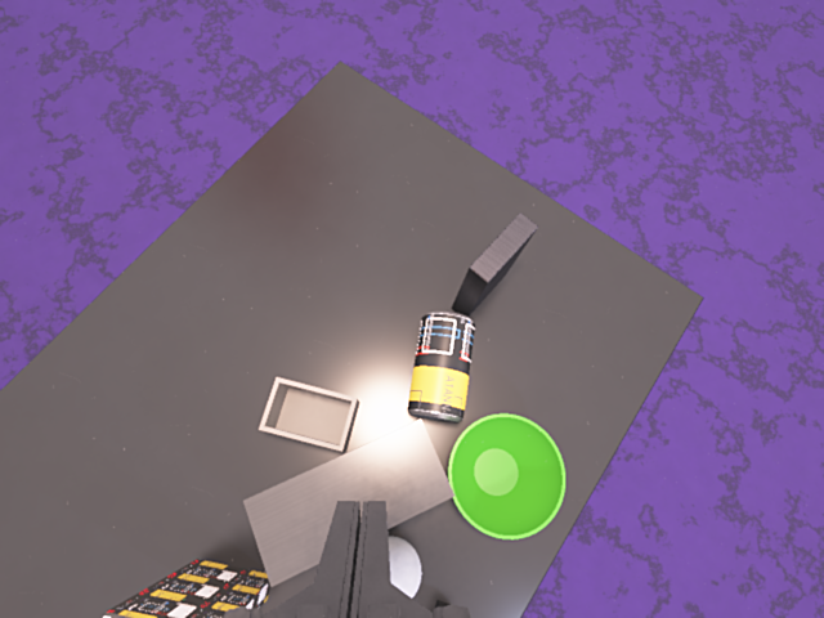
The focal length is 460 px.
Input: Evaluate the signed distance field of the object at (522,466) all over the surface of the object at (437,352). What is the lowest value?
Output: ~1.3 cm.
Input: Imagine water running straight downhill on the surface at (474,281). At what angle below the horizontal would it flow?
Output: ~89°.
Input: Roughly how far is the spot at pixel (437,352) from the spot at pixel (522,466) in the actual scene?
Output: ~17.1 cm.
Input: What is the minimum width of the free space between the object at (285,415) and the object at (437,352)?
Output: ~5.7 cm.
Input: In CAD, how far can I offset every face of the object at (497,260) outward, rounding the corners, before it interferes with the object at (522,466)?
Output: ~12.5 cm.
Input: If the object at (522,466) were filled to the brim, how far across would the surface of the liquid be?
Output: ~12.0 cm.
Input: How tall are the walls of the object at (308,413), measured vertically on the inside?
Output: ~5.2 cm.
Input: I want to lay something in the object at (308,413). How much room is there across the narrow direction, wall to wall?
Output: ~4.9 cm.
